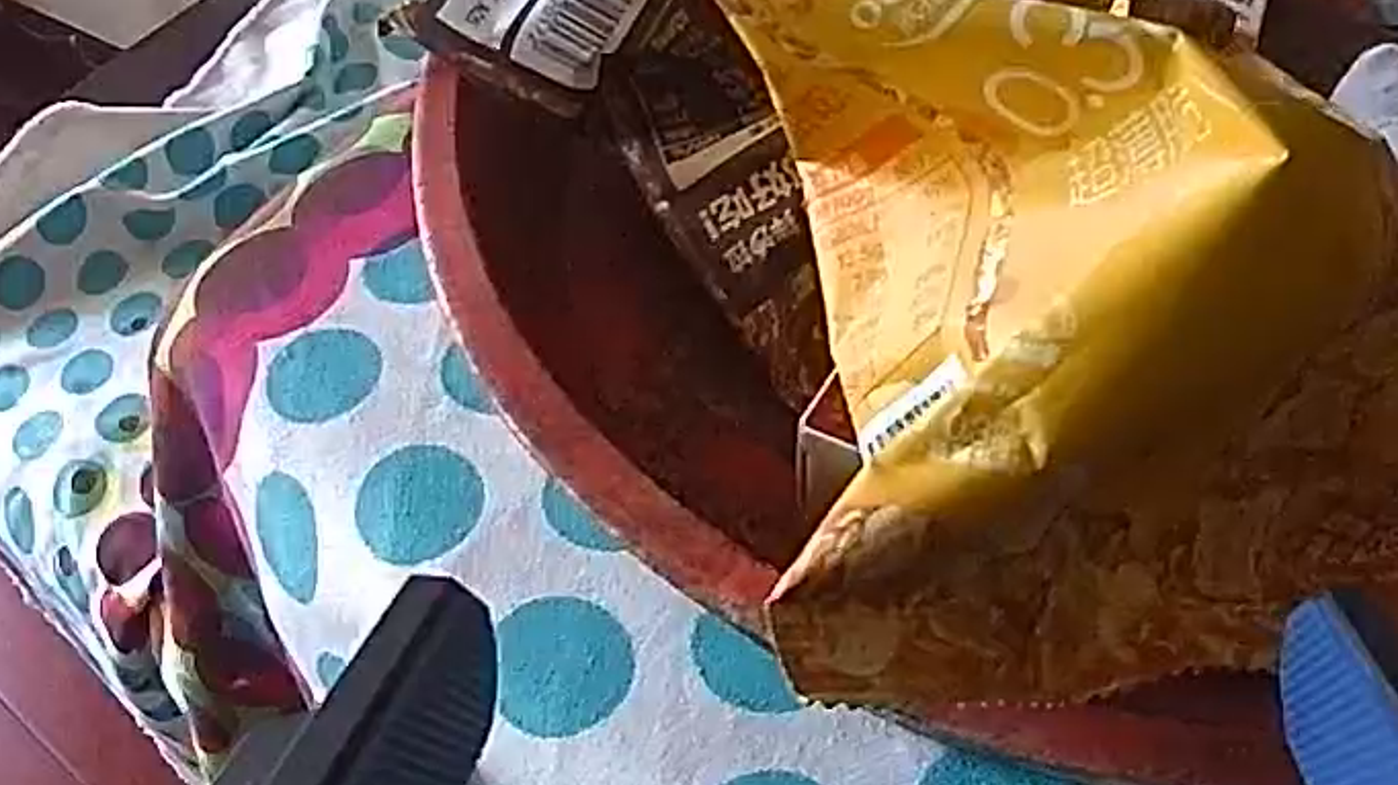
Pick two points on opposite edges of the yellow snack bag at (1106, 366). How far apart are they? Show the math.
Physical span ≈ 8.2 cm
Edges: (1064, 5), (1143, 677)
Span in pixels = sqrt((1143 - 1064)^2 + (677 - 5)^2) = 677 px
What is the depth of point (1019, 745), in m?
0.138
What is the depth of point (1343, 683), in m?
0.096
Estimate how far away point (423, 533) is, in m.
0.199
